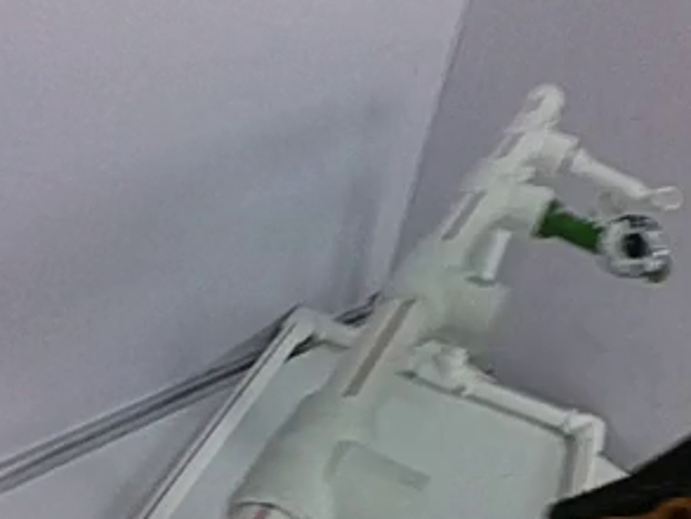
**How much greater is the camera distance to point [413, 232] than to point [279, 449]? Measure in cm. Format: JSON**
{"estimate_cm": 80.6}

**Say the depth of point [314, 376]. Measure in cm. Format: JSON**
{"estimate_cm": 94.0}

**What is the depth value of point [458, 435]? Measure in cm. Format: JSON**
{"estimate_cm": 90.0}

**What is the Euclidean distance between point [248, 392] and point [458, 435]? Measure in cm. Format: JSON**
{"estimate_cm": 24.5}

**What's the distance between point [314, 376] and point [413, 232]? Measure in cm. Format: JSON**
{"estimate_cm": 26.0}

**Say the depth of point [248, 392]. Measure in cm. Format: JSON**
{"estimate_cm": 87.1}

